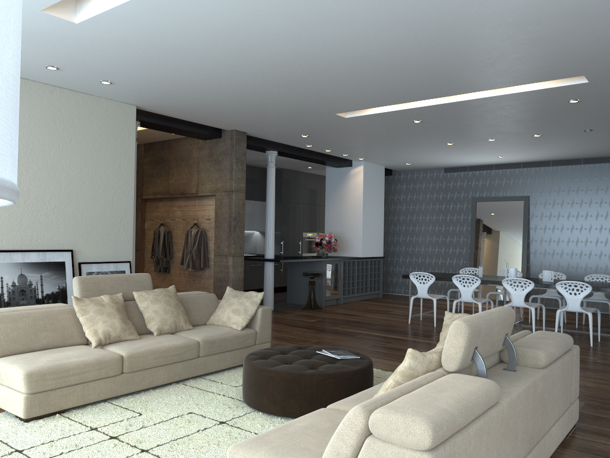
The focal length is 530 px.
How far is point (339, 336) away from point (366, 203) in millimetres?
4772

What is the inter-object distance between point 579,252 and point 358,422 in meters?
9.87

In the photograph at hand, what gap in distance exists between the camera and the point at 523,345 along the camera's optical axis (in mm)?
3207

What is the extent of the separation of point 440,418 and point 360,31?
3.27 metres

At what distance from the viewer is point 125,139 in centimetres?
673

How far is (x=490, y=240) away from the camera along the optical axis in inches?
447

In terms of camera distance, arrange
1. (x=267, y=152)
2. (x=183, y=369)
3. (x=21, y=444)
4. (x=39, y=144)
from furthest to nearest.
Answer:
(x=267, y=152), (x=39, y=144), (x=183, y=369), (x=21, y=444)

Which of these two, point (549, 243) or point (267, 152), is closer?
point (267, 152)

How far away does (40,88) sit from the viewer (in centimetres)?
587

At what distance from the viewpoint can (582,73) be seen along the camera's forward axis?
5208 millimetres

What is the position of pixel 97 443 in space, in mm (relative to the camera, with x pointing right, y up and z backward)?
(-1295, -1336, -3296)

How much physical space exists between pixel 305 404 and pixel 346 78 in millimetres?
3343

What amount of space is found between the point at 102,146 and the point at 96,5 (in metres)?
2.69

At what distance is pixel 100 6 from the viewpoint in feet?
13.1

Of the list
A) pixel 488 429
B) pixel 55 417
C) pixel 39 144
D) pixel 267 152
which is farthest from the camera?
pixel 267 152

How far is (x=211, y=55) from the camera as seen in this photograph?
490 centimetres

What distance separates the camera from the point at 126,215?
6.74 meters

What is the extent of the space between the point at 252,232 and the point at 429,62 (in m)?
8.56

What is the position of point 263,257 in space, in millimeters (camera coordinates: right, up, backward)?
(-779, -544, -9939)

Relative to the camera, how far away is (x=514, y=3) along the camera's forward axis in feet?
12.1

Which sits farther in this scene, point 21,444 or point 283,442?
point 21,444

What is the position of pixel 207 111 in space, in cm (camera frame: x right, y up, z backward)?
(-131, 158, -711)

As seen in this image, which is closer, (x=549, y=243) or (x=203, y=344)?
(x=203, y=344)
